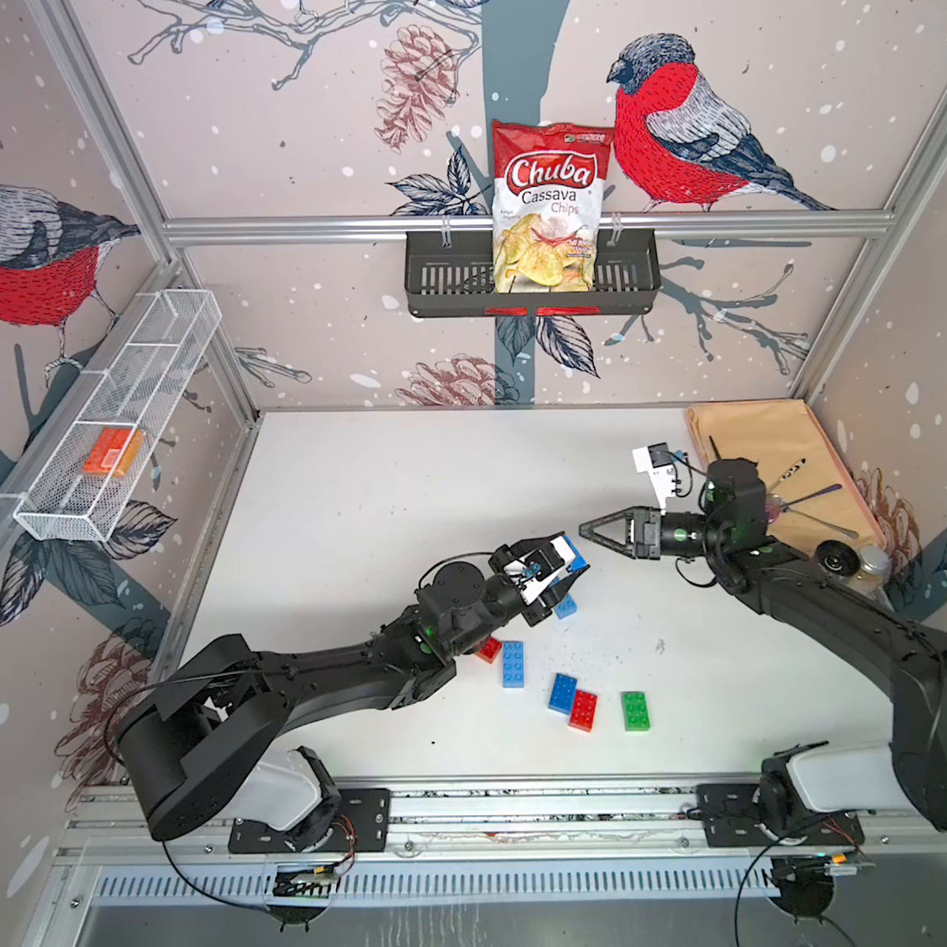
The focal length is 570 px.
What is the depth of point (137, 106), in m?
0.818
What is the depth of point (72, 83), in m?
0.768
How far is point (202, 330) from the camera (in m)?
0.936
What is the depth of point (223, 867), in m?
0.716
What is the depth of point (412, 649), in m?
0.645
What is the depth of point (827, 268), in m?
1.068
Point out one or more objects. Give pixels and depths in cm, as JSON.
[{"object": "blue small lego brick", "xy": [563, 688], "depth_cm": 84.1}, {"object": "chuba cassava chips bag", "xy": [548, 179], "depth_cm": 86.6}, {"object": "silver lid shaker", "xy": [874, 560], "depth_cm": 86.8}, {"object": "silver spoon", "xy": [777, 503], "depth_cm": 105.6}, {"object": "green lego brick", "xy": [635, 716], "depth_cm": 81.5}, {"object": "white wire basket", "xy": [76, 477], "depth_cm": 71.9}]
